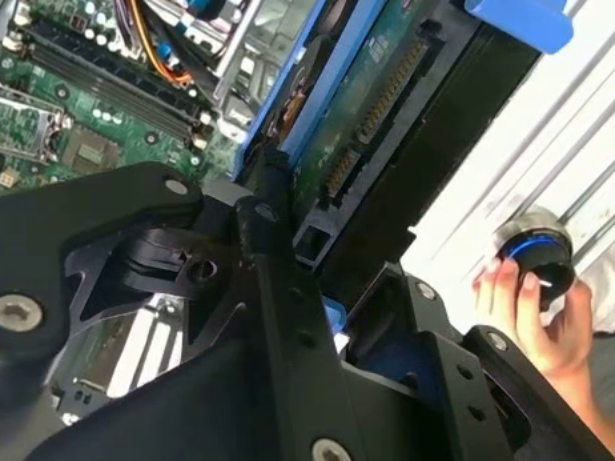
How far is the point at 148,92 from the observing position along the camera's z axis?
38.9 centimetres

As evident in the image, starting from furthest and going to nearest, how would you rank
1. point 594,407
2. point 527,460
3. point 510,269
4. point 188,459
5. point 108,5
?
1. point 594,407
2. point 510,269
3. point 108,5
4. point 527,460
5. point 188,459

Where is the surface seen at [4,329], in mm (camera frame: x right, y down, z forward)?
(-37, 12, 62)

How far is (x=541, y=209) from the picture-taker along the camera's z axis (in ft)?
1.568

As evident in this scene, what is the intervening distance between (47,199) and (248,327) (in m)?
0.039

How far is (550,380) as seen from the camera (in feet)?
1.707

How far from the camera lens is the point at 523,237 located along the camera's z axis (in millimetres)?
464

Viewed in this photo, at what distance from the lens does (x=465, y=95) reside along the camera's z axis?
106mm

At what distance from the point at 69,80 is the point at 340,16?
0.300m

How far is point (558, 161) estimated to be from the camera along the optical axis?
1.490 feet

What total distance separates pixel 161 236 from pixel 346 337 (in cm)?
5.3

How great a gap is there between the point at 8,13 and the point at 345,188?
1.200 feet

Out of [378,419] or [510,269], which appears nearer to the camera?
[378,419]

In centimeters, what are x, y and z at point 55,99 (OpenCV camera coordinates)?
(-19.5, -10.1, 39.6)

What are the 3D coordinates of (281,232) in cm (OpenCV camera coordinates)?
(-0.6, 0.0, 11.1)

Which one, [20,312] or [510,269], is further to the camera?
[510,269]

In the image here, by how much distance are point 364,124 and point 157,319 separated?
1.416ft

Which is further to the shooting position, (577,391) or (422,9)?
(577,391)

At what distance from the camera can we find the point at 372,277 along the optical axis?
0.424ft

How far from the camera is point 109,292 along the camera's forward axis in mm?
100

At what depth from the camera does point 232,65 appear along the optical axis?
27.9 cm

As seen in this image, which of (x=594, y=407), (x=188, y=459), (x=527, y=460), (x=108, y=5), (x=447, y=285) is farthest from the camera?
(x=594, y=407)

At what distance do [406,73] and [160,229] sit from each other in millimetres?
58
